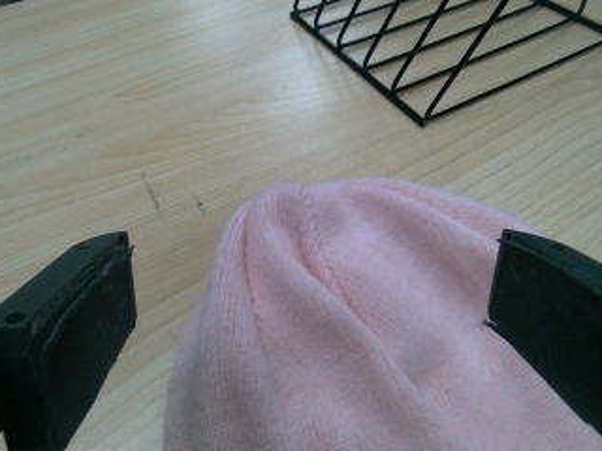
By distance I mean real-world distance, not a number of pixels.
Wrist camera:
The spot at x=439, y=371 lies at a distance from the spot at x=147, y=354 of about 121 mm.
Between the spot at x=328, y=66 and the spot at x=79, y=145, the one that comes first in depth is the spot at x=79, y=145.
Along the optical axis, the spot at x=8, y=76 is offset behind the spot at x=166, y=162 by 45 mm.
